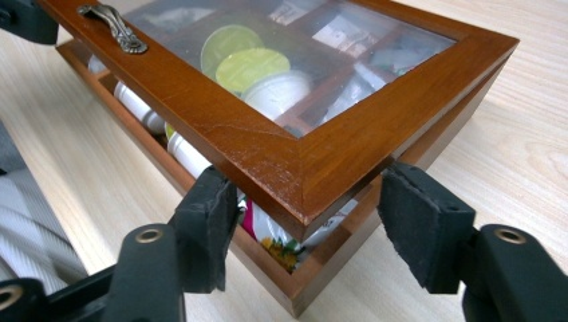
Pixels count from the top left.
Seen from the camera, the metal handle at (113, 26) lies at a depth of 14.4 cm.
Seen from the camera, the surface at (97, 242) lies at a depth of 17.8 cm.
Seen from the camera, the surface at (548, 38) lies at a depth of 27.0 cm.
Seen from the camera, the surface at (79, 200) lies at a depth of 19.7 cm.
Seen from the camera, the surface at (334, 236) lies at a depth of 12.2 cm.
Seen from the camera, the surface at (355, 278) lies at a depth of 15.6 cm.
